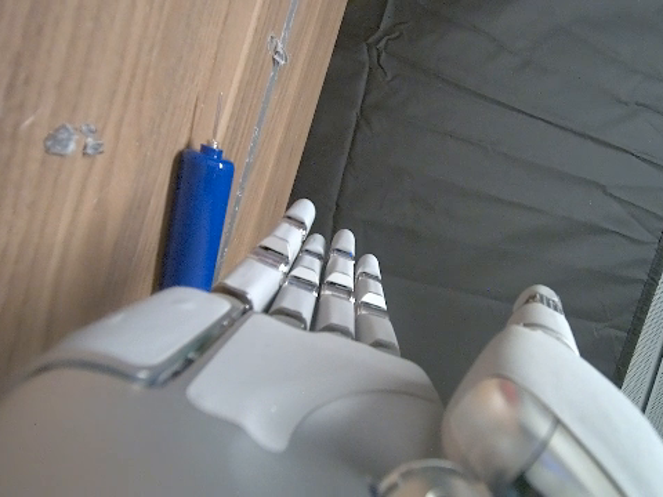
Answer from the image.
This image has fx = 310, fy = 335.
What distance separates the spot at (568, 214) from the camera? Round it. About 24 in.
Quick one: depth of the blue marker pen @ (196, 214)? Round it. About 9 in.
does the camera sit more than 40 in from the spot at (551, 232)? No.
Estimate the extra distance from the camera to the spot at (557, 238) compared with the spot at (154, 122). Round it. About 16 in.
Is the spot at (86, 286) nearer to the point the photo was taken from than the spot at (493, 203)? Yes.
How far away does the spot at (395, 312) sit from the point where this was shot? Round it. About 25 in.
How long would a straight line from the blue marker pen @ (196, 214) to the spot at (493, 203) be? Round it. About 23 in.
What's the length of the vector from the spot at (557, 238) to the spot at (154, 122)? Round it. About 29 in.
